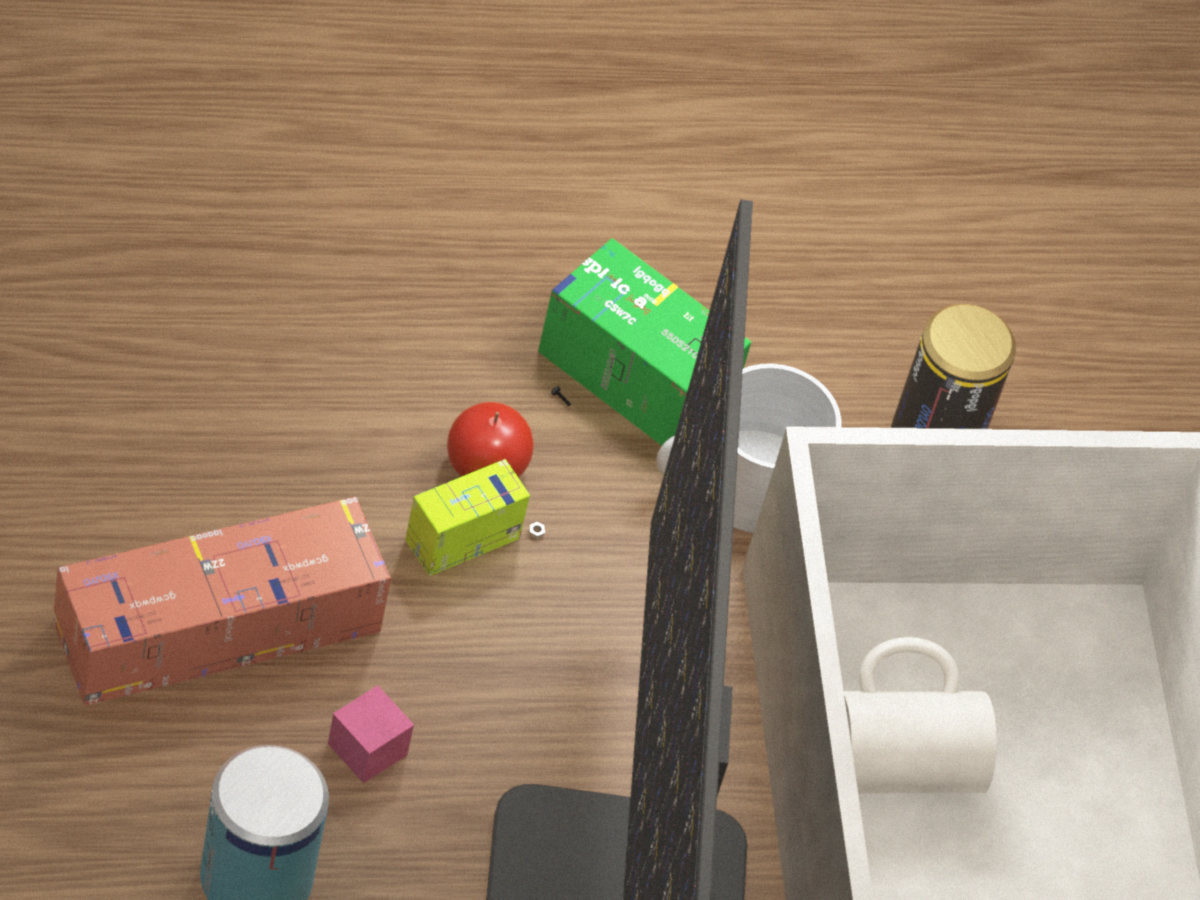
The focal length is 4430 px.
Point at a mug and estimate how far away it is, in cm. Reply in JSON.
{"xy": [920, 730], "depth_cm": 294.9}
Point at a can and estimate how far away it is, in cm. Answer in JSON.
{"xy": [264, 826], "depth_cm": 278.5}
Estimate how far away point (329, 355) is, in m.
3.145
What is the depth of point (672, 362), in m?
3.093
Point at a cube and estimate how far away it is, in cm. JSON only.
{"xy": [370, 734], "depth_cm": 292.1}
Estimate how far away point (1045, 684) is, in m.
3.068
